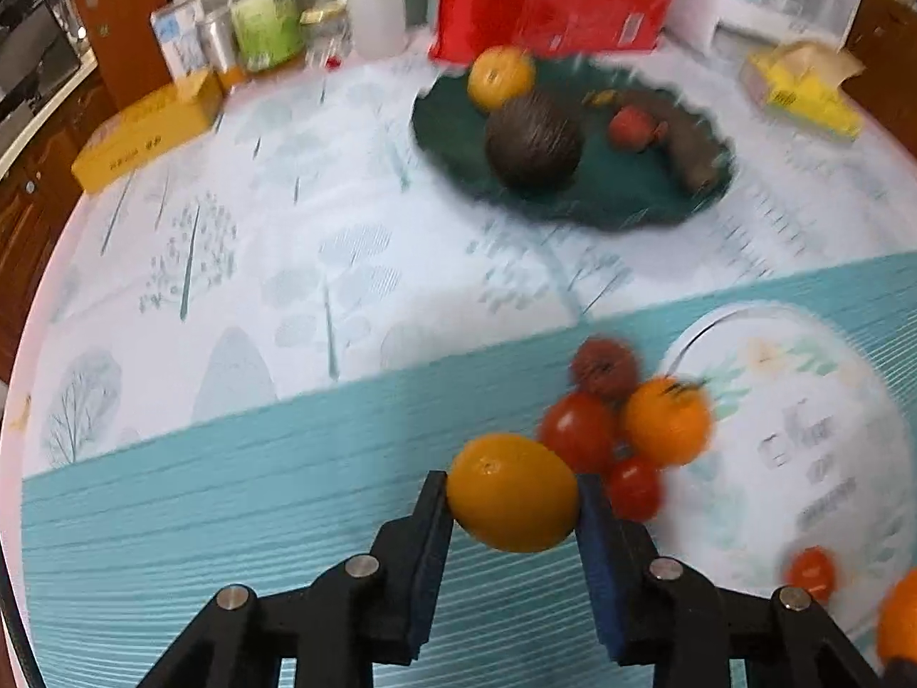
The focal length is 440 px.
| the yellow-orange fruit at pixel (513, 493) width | 32 mm |
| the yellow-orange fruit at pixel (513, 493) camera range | 98 mm |
